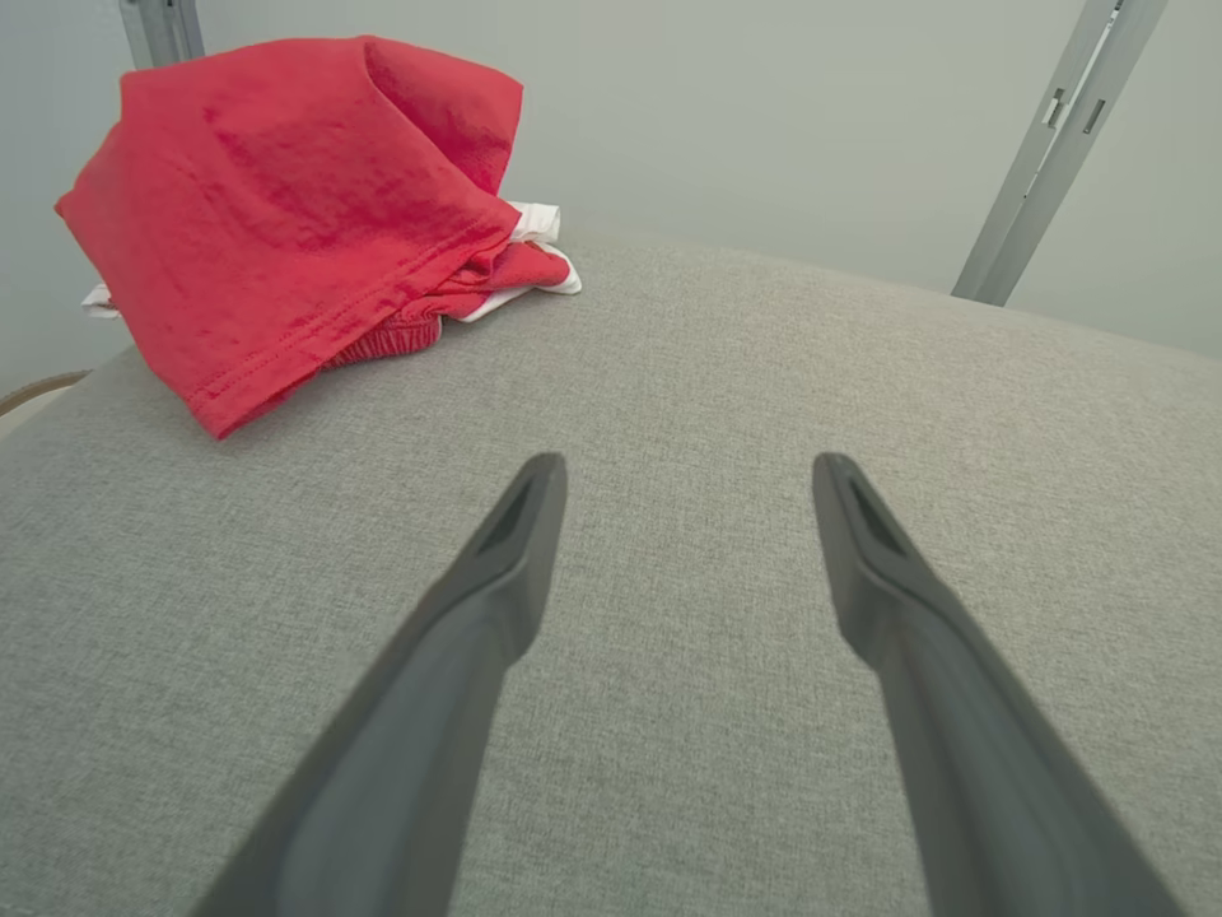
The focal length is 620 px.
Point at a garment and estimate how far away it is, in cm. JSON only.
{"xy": [293, 217], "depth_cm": 26.8}
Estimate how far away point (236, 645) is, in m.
0.197
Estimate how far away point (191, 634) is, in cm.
19.7
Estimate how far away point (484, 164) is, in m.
0.375
